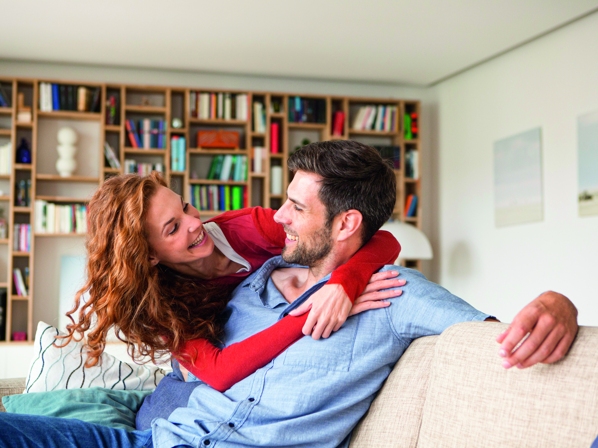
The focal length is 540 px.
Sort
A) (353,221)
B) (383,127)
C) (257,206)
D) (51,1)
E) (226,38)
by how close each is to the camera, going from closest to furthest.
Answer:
1. (353,221)
2. (257,206)
3. (51,1)
4. (226,38)
5. (383,127)

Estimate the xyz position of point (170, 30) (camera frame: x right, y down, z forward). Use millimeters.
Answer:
(-984, -1479, 4111)

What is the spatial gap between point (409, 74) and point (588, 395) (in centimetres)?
465

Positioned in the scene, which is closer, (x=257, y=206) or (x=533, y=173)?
(x=257, y=206)

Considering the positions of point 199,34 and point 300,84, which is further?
point 300,84

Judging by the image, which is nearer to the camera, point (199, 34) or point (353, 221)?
point (353, 221)

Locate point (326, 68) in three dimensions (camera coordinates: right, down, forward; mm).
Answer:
(256, -1439, 4961)

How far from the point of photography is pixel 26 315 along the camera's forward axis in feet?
15.7

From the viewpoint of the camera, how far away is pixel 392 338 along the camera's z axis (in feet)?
4.23

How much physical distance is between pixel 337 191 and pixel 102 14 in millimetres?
3099

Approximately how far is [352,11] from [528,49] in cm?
158

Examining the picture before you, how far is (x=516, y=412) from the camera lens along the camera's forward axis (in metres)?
0.93

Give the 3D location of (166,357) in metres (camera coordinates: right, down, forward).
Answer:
(-0.57, 0.58, 2.33)

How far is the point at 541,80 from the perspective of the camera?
166 inches

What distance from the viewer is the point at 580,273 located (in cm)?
381

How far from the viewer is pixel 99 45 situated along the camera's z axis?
14.5ft

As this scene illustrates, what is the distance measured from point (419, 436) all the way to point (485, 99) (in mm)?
4214

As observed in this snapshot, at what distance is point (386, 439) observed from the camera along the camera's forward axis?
1184 millimetres

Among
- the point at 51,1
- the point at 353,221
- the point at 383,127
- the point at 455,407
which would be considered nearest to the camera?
the point at 455,407

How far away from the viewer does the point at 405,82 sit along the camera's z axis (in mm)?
5408

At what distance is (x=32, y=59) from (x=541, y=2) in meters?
4.15

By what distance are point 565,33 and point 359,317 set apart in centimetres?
366

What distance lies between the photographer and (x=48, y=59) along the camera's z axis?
4.77 metres
